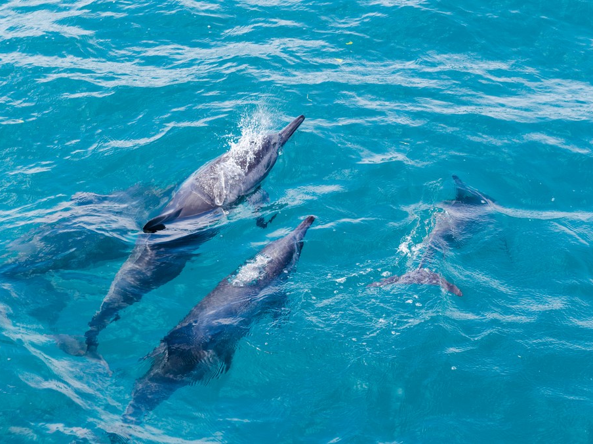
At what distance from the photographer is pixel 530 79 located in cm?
1921

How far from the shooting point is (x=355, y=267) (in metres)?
12.3

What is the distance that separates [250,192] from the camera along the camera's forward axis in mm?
14701

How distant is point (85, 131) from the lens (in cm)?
1643

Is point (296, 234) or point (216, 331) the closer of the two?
point (216, 331)

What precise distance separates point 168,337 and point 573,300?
793cm

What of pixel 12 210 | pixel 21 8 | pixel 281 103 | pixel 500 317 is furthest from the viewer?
pixel 21 8

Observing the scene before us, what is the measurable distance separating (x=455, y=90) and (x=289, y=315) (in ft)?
35.0

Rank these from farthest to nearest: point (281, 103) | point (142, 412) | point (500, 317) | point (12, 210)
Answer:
point (281, 103) → point (12, 210) → point (500, 317) → point (142, 412)

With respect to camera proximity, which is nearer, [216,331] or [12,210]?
[216,331]

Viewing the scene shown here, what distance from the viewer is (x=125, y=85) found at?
59.0 ft

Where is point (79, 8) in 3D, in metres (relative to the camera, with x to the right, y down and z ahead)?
(-8.19, -8.07, 22.13)

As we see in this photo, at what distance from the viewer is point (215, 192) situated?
14.1m

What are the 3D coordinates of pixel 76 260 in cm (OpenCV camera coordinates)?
(-465, 83, 1243)

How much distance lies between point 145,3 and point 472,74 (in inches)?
485

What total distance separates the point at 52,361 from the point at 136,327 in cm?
159

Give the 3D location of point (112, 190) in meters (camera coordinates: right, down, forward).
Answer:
(-4.56, -0.77, 14.59)

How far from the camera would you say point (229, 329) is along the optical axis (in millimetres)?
10753

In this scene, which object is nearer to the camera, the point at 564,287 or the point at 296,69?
the point at 564,287

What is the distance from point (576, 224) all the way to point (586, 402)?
5115 millimetres

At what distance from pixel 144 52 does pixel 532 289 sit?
1432cm

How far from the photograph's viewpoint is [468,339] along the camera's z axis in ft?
35.8

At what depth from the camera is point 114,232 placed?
516 inches
